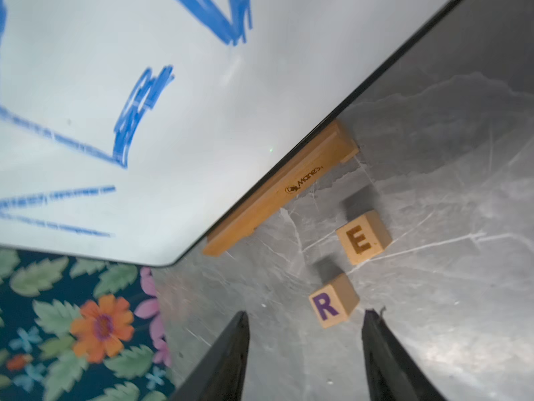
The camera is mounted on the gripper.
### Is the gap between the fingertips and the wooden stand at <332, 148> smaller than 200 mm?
yes

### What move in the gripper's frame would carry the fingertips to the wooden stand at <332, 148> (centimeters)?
right 2.4, up 4.6, forward 9.2

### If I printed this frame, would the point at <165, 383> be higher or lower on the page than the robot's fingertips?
lower

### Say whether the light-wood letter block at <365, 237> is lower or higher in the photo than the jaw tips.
higher

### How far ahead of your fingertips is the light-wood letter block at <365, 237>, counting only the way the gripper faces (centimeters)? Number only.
7.4

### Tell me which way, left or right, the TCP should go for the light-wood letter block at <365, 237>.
right

